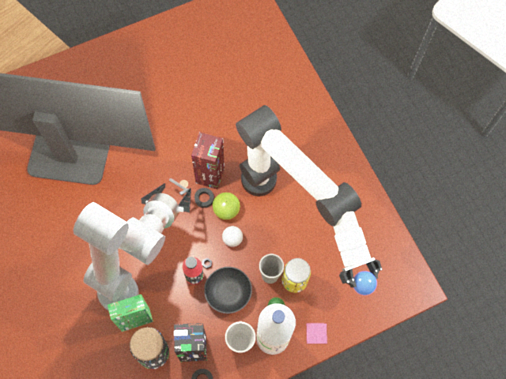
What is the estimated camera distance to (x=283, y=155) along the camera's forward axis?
1.760 meters

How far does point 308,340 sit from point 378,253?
31.8 centimetres

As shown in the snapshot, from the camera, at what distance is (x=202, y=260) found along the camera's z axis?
78.35 inches

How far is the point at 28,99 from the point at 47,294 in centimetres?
54.2

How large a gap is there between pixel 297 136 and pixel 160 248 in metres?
0.605

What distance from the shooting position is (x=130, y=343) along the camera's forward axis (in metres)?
1.771

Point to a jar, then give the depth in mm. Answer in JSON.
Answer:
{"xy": [149, 347], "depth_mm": 1769}

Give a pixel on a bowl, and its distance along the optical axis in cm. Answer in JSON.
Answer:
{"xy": [228, 290], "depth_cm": 197.1}

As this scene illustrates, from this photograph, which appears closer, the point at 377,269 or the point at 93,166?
the point at 377,269

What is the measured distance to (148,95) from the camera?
218.3 centimetres

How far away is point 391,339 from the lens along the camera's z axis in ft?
8.479

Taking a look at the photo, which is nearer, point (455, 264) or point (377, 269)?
point (377, 269)

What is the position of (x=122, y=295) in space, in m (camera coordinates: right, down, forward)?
(-0.343, 0.278, 1.884)

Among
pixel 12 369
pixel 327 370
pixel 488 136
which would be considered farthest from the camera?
pixel 488 136

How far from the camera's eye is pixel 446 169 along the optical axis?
2822mm

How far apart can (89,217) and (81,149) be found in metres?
0.617

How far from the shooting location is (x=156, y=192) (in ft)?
6.269

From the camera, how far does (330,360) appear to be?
2.554 metres

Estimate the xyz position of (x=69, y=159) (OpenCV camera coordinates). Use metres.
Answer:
(-0.527, -0.085, 2.065)
